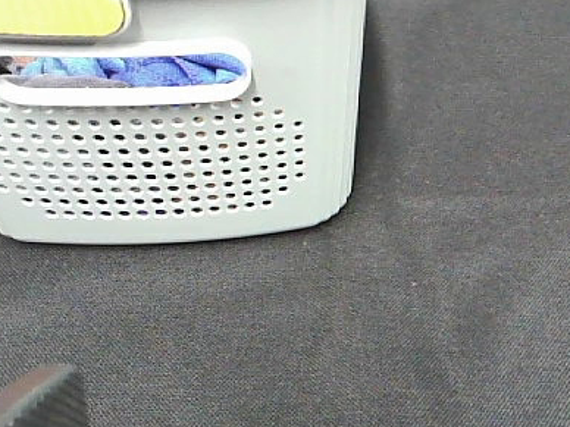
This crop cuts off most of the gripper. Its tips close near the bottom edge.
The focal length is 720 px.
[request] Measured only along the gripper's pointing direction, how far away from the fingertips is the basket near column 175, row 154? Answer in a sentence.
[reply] For the fingertips to be even with the basket near column 175, row 154, the arm must advance 27.6 cm.
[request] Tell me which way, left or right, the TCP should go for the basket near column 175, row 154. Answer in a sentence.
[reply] Compared with the jaws, the basket near column 175, row 154 is off to the left.
